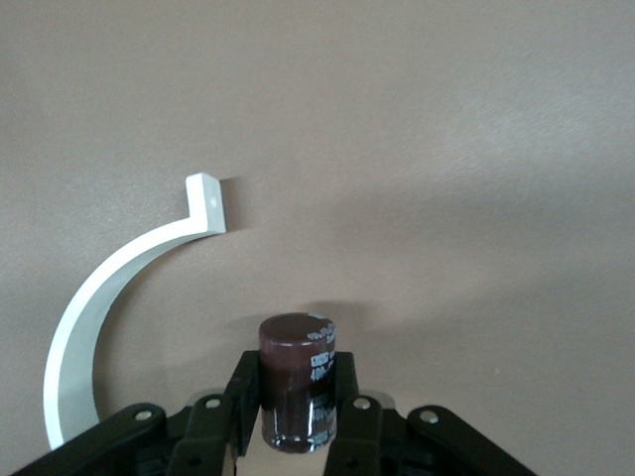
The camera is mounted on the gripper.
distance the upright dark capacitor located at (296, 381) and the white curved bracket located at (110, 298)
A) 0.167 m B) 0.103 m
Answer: B)
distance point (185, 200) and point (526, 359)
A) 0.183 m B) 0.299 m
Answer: A)
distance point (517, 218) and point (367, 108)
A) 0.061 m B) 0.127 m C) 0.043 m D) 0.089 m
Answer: D)
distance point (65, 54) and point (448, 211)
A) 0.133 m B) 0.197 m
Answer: B)
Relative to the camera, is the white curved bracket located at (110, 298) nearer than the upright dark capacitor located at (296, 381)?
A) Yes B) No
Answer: B)
